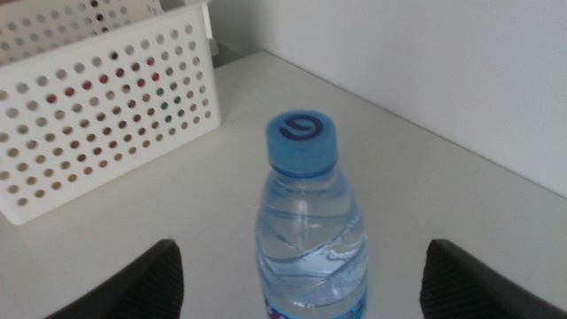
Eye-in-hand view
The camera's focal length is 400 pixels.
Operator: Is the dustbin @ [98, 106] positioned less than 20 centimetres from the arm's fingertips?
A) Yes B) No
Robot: B
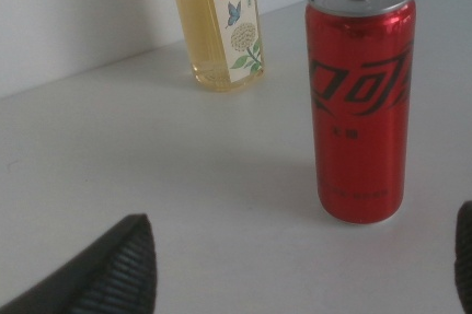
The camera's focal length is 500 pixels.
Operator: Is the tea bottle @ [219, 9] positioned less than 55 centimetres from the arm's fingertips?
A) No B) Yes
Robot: B
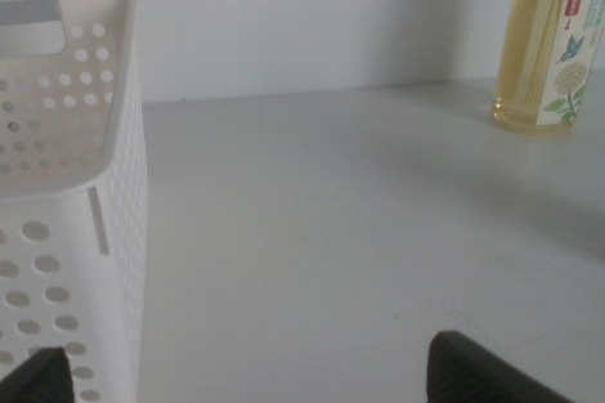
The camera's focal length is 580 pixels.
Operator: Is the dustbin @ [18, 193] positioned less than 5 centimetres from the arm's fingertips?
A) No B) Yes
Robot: A
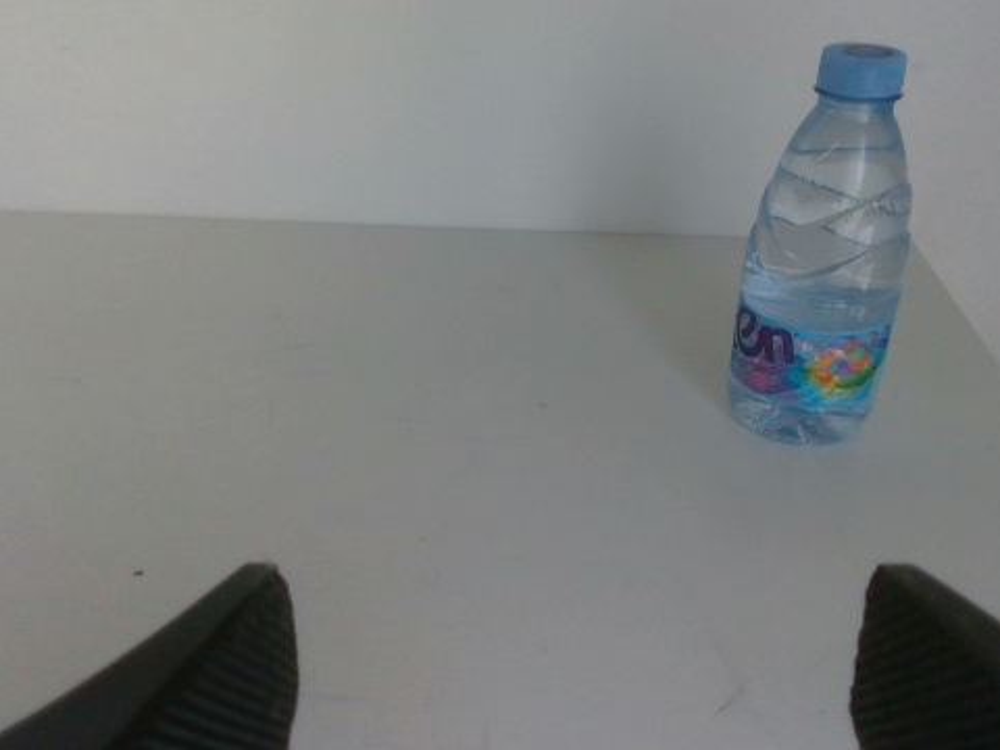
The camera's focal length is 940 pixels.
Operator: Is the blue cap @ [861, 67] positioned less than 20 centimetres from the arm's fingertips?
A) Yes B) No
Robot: B
